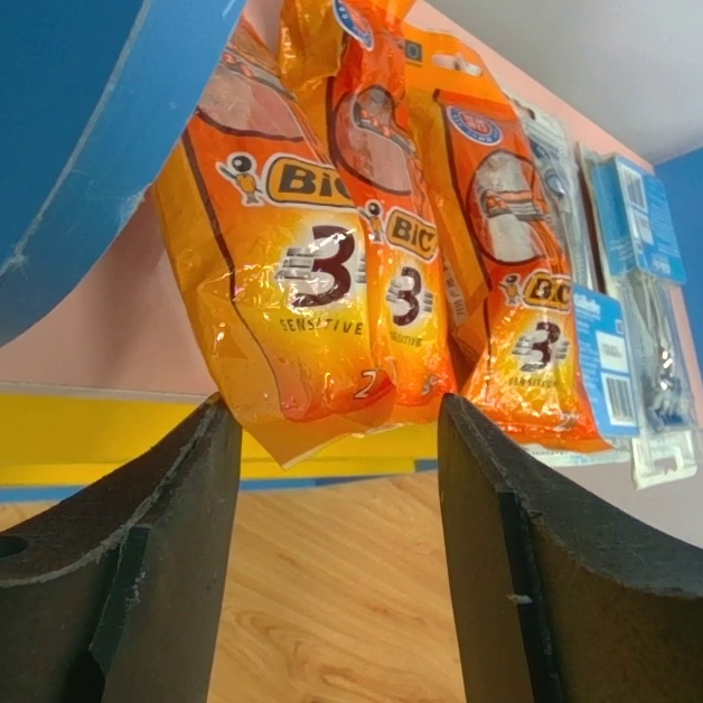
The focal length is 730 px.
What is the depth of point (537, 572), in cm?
7.2
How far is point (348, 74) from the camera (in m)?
0.244
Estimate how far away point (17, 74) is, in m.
0.111
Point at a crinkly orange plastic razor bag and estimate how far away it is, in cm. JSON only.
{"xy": [509, 275], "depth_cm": 27.2}
